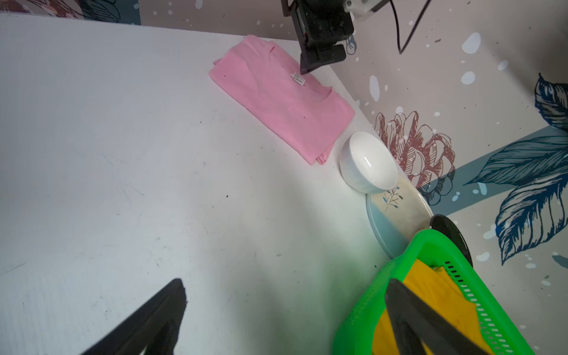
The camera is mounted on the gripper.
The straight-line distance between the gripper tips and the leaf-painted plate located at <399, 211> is 41.9 cm.
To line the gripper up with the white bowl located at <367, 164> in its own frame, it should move 17.2 cm to the right and 7.8 cm down.
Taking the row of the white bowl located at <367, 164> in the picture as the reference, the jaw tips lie below it.
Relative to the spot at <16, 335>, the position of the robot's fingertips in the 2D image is higher.
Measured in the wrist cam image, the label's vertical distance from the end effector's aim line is 6.4 cm up.
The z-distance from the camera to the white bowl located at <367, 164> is 41.7 cm.
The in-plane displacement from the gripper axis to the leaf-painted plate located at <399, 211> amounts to 24.7 cm to the right and 16.8 cm down.
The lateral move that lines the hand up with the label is 3.4 cm to the right.
